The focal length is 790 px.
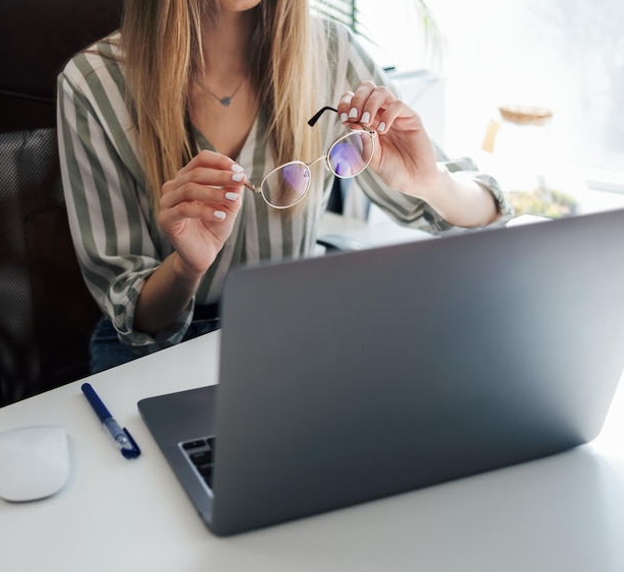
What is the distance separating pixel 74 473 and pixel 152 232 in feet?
1.82

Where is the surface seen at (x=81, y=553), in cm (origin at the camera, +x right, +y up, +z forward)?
(-16, -18, 54)

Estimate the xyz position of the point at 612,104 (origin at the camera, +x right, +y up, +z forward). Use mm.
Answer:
(846, 513, 2219)

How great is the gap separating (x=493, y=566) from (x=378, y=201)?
30.7 inches

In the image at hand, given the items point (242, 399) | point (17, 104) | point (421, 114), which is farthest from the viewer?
point (421, 114)

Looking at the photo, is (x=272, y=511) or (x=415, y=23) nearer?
(x=272, y=511)

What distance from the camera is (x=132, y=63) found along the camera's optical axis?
3.49 ft

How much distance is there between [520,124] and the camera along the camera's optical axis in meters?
2.10

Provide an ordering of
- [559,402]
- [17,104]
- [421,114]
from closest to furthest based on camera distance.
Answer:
[559,402] → [17,104] → [421,114]

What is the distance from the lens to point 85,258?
106 cm

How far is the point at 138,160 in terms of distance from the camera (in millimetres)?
1085

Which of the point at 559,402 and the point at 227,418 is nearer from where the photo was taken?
the point at 227,418

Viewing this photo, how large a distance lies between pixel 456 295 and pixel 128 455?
1.02 ft

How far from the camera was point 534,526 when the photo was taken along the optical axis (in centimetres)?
57

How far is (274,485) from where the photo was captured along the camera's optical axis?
54 cm

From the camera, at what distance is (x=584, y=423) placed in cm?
65

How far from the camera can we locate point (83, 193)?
1.07 metres

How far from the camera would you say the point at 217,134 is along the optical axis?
3.77 feet

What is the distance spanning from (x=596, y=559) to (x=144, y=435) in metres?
0.37

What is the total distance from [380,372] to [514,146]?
175cm

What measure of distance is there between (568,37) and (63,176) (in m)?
1.68

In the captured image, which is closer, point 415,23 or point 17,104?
point 17,104

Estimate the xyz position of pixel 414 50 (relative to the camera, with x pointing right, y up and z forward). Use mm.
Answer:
(309, 714, 2383)
